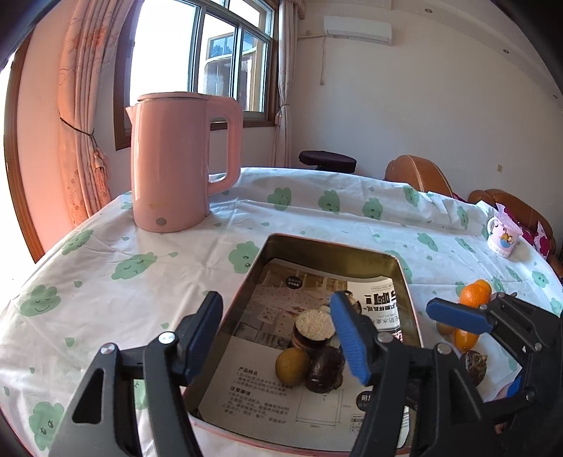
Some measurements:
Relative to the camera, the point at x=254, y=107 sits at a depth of 76 in.
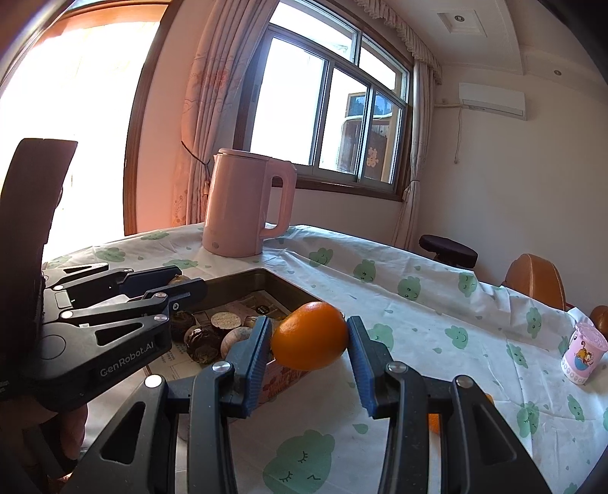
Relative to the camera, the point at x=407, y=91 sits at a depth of 71 in.
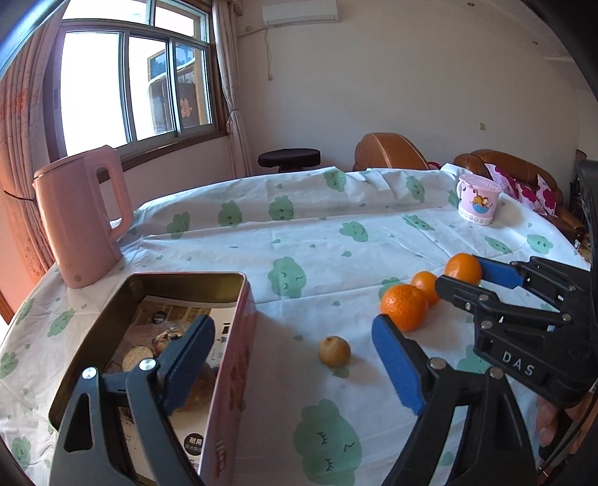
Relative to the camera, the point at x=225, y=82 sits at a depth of 66 in.
